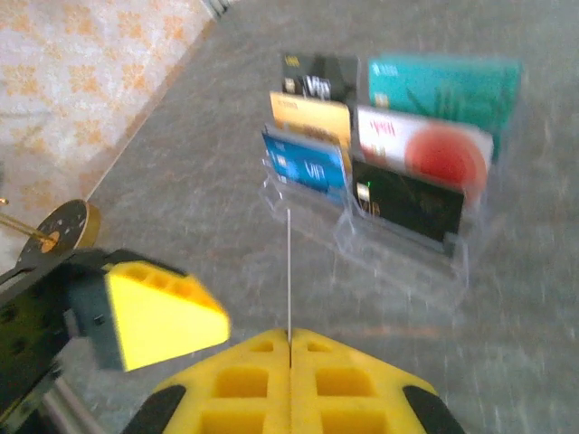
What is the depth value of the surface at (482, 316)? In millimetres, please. The surface at (482, 316) lies at roughly 232 millimetres from the camera.
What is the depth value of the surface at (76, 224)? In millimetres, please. The surface at (76, 224) lies at roughly 515 millimetres from the camera.
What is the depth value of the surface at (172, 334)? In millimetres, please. The surface at (172, 334) lies at roughly 175 millimetres from the camera.
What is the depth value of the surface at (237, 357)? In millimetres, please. The surface at (237, 357) lies at roughly 74 millimetres from the camera.
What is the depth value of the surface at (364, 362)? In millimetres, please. The surface at (364, 362) lies at roughly 72 millimetres from the camera.
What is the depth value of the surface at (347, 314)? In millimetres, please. The surface at (347, 314) lies at roughly 276 millimetres from the camera.
